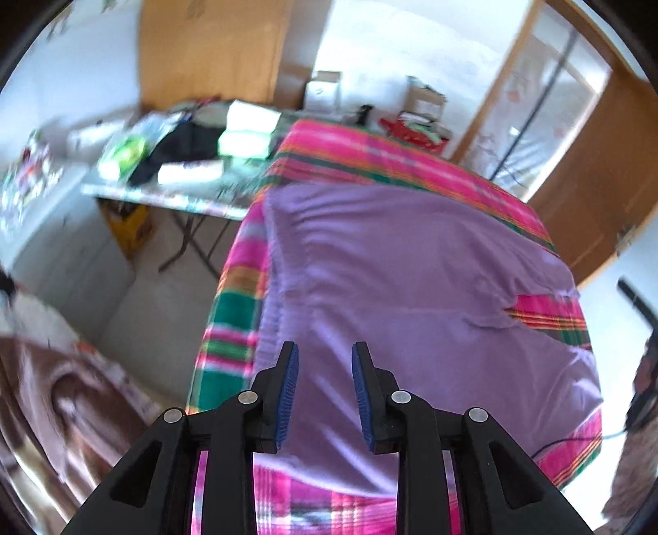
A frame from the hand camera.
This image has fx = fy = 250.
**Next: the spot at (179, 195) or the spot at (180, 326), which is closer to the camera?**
the spot at (179, 195)

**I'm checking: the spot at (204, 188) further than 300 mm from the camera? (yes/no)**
yes

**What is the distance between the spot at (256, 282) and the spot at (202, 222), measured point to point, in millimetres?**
996 mm

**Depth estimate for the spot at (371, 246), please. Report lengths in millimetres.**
284 mm

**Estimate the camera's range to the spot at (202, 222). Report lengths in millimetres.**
1055 mm

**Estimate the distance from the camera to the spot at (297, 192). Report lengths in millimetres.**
295 mm

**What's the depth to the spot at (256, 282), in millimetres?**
246 mm

